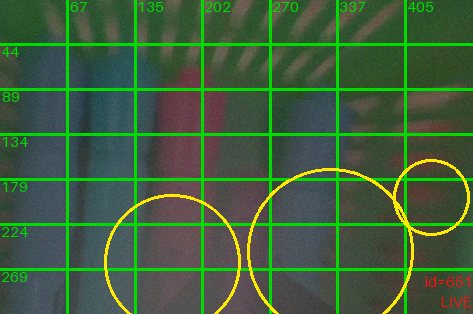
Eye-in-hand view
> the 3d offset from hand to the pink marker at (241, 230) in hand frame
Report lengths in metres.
0.001 meters right, 0.014 meters up, 0.004 meters forward.
